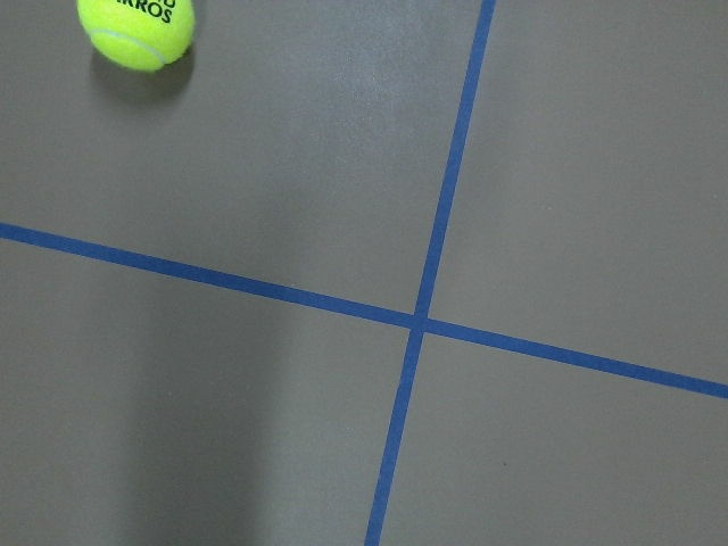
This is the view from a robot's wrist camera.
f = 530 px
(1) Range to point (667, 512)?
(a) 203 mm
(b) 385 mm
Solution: (b)
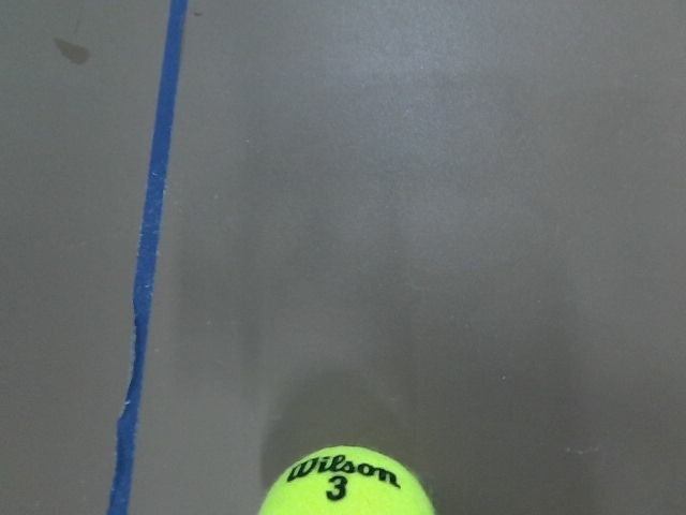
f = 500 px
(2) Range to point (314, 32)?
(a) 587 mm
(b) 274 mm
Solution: (b)
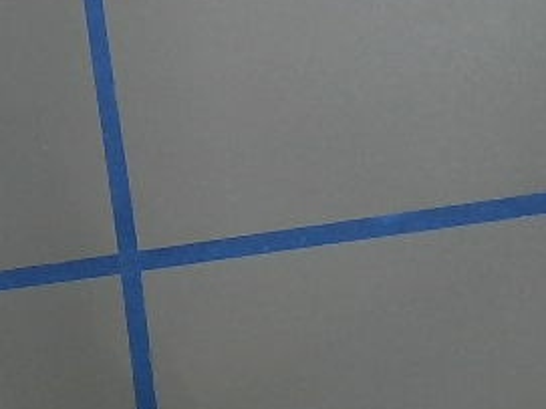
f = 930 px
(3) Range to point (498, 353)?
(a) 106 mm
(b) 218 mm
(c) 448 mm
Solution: (c)
